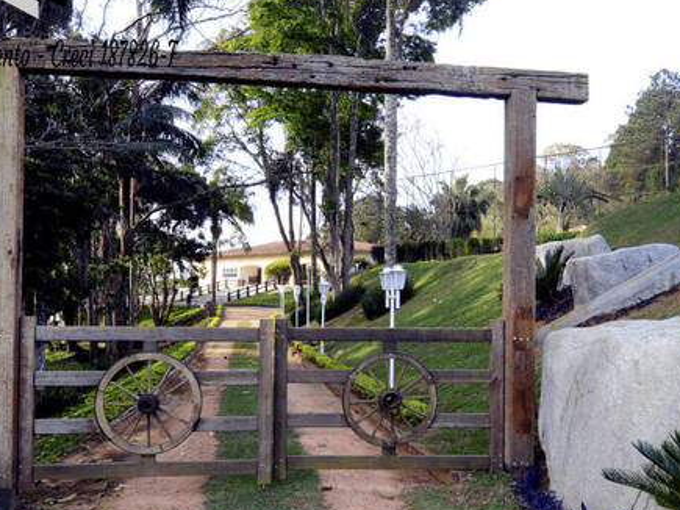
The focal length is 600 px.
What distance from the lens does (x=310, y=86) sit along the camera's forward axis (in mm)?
4831

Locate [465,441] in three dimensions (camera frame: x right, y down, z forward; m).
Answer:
(1.28, 1.91, 6.05)

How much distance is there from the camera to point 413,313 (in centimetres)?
1644

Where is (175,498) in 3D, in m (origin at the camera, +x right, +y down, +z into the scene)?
(-1.23, 1.83, 4.48)

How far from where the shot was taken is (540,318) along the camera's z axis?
945cm

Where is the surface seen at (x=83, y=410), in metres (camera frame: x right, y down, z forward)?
(-4.46, 2.71, 10.45)

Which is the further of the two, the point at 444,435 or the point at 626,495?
the point at 444,435

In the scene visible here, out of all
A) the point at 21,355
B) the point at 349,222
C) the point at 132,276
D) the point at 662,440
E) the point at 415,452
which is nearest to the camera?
the point at 662,440

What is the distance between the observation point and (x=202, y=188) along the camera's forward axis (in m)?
22.3

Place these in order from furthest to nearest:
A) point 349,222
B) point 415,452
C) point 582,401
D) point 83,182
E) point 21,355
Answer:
1. point 349,222
2. point 83,182
3. point 415,452
4. point 21,355
5. point 582,401

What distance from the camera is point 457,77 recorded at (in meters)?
4.84

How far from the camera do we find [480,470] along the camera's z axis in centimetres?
485

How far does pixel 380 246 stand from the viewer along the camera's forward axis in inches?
1541

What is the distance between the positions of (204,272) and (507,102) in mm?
28100

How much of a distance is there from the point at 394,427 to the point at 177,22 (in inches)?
369

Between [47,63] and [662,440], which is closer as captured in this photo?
[662,440]

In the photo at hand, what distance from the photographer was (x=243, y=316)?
3381 centimetres

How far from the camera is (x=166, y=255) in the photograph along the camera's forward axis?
24664 mm

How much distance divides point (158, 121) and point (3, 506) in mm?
15455

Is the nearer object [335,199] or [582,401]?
[582,401]

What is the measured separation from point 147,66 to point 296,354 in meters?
14.1

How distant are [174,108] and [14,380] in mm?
15977

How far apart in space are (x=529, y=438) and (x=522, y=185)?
6.68 ft
